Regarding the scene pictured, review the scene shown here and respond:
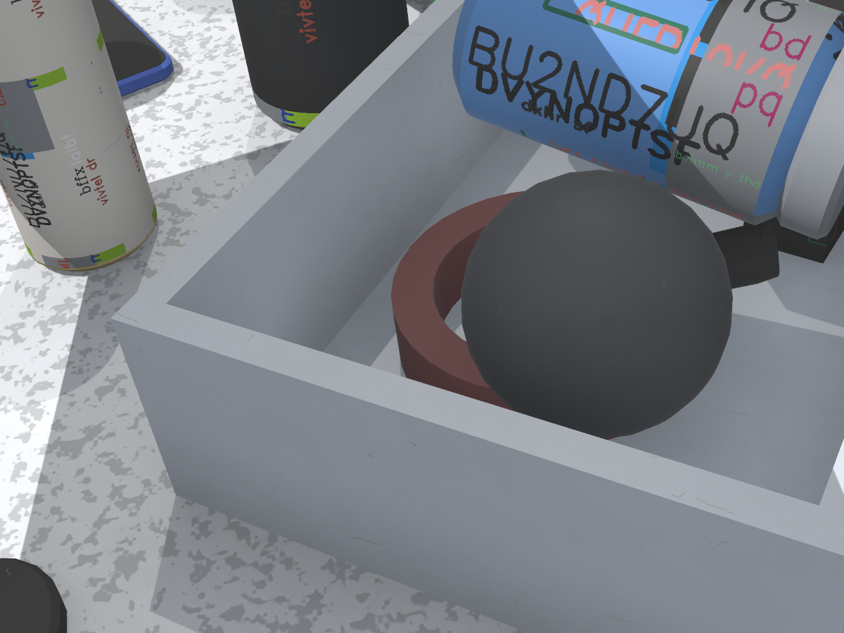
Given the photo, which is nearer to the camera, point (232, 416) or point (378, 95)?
point (232, 416)

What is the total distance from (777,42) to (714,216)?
0.13 metres

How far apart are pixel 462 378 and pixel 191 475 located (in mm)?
87

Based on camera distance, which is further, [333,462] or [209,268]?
[209,268]

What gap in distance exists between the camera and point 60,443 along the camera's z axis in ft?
1.32

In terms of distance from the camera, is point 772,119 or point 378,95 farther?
point 378,95

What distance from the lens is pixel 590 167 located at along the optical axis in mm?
482

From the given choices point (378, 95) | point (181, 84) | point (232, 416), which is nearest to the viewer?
point (232, 416)

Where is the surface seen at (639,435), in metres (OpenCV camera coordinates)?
(0.068, 0.037, 0.373)

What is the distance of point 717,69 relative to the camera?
327 mm

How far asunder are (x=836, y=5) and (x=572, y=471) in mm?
223

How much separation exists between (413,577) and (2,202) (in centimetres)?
27.6

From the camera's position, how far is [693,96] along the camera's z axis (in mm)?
330

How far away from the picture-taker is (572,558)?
0.29m

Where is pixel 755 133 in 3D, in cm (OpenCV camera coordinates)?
(9.0, -5.0, 32.6)

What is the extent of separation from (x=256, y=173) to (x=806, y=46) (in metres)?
0.26

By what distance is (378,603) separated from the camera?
1.116ft

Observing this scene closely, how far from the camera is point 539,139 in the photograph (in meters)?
0.37

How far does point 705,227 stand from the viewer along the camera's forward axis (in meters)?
0.32

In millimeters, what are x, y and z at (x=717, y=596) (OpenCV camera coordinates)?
(68, 65, 277)

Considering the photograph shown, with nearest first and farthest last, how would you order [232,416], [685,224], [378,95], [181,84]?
[685,224] → [232,416] → [378,95] → [181,84]

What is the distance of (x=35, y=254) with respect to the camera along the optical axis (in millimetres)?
468

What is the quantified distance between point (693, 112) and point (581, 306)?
0.245ft
